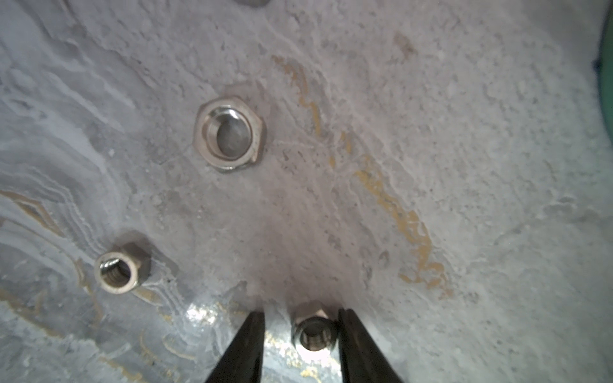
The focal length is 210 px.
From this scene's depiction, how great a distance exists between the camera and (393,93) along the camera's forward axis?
0.088m

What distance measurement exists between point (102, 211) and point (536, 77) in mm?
187

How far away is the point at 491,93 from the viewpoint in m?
0.090

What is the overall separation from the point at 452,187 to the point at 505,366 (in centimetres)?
9.1

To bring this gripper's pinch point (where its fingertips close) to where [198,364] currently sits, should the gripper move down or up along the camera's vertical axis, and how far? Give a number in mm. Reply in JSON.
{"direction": "down", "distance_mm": 21}

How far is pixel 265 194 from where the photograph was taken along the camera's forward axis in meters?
0.090

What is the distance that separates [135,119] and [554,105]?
0.173 m

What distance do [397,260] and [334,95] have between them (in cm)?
7.2

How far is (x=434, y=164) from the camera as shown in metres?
0.092

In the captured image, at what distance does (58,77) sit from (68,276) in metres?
0.075

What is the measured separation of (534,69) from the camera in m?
0.089

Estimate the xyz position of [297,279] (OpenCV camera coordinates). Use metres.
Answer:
(-0.001, 0.034, 0.095)

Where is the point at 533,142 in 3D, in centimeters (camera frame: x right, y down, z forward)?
(10.1, -2.2, 9.3)

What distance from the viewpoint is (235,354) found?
2.64 inches

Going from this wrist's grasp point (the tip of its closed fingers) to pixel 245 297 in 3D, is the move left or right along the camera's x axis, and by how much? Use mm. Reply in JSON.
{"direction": "left", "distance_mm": 24}

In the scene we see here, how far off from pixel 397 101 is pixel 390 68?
1.3cm

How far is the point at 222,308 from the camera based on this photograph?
9.5 centimetres

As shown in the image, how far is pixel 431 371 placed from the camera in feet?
0.342

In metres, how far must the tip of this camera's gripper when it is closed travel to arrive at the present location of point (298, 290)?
0.011

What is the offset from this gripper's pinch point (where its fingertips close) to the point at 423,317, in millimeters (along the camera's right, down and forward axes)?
(57, 3, 5)

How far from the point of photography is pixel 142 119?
0.276ft

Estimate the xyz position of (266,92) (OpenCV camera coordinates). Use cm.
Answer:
(-1.4, -3.9, 8.5)
